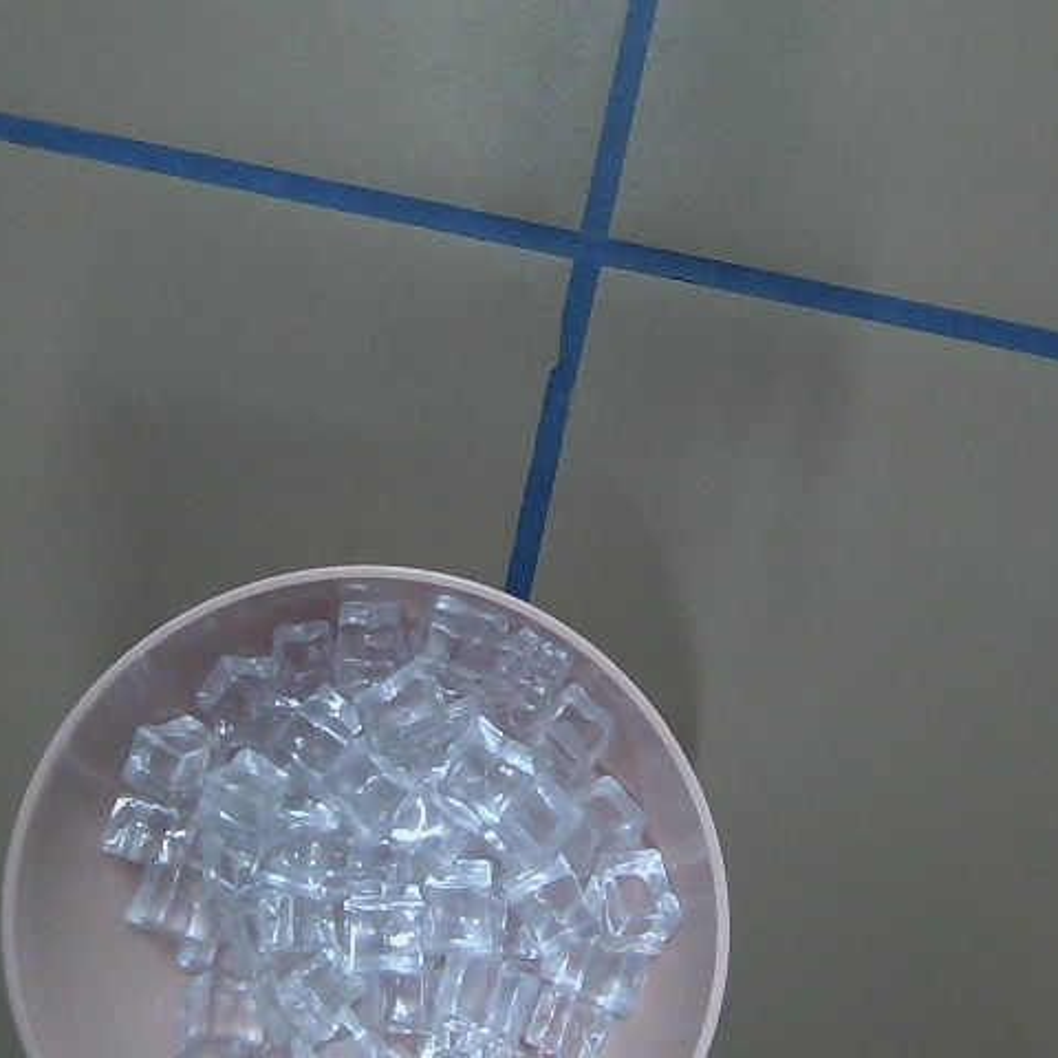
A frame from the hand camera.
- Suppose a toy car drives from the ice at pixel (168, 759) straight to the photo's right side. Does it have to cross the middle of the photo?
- Yes.
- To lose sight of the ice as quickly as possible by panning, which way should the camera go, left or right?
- Right.
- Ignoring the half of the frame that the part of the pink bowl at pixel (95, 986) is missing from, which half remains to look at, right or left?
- Left.
